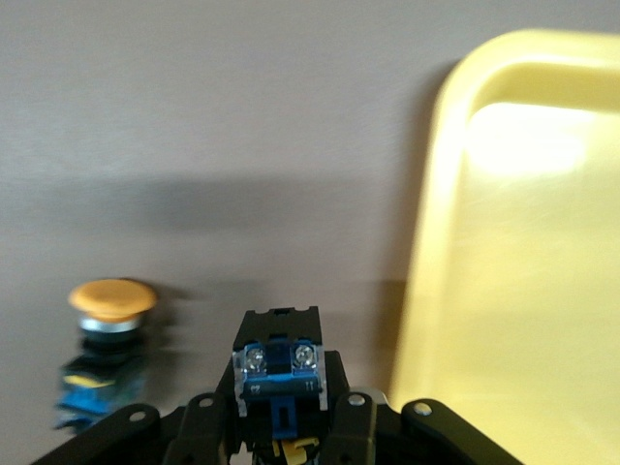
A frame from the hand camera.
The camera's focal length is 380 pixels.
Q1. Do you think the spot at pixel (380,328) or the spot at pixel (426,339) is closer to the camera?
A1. the spot at pixel (426,339)

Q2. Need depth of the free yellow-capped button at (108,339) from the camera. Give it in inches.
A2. 7.6 in

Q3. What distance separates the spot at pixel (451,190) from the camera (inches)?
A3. 6.6 in

